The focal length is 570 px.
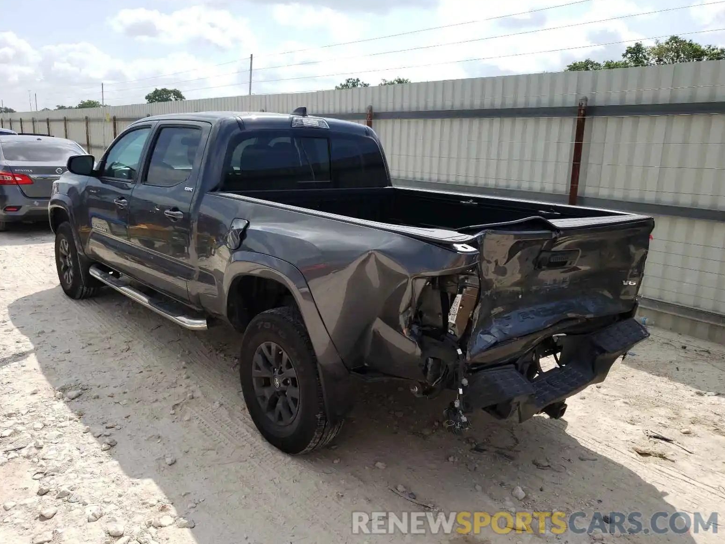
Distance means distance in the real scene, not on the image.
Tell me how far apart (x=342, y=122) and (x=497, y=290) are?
2625 millimetres

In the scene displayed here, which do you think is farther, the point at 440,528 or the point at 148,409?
the point at 148,409

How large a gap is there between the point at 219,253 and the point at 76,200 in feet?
9.03

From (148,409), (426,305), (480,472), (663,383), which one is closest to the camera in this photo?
(426,305)

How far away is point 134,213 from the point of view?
467 cm

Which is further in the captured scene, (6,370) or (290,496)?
(6,370)

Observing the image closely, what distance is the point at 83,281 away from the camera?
606cm

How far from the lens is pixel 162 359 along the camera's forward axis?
483cm

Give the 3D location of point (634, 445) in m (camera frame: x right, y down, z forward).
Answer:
(1.79, 1.14, 3.75)

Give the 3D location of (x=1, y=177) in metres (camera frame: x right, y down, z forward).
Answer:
(-5.86, -1.54, 9.29)

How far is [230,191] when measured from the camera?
4061mm

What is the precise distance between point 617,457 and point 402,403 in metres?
1.44

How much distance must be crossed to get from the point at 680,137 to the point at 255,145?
4.36 m

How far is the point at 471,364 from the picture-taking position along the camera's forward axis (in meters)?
2.72

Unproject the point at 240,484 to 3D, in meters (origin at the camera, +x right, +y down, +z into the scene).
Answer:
(-0.68, 1.18, 3.18)

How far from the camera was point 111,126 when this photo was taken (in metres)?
19.0

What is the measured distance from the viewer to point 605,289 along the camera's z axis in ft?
11.0

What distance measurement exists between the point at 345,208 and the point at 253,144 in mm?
1007

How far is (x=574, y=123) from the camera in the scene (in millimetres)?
6633

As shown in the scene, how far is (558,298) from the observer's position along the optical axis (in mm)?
3102

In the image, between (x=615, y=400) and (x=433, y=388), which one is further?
(x=615, y=400)

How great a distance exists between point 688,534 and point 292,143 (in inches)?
140

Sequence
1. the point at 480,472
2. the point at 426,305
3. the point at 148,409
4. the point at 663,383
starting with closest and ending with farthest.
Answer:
the point at 426,305 → the point at 480,472 → the point at 148,409 → the point at 663,383
